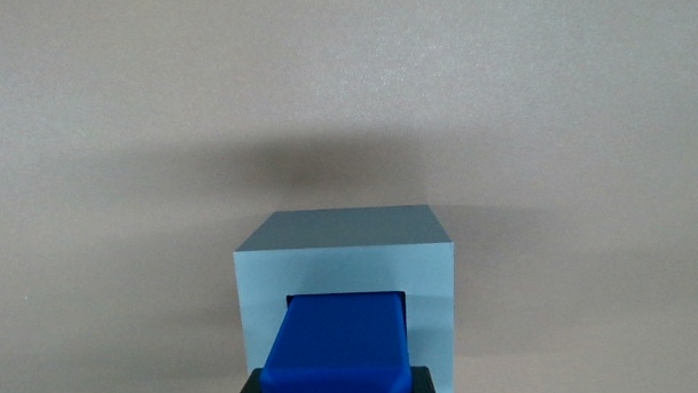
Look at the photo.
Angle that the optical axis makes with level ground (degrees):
79°
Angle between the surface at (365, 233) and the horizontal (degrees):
90°
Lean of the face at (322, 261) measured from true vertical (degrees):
86°
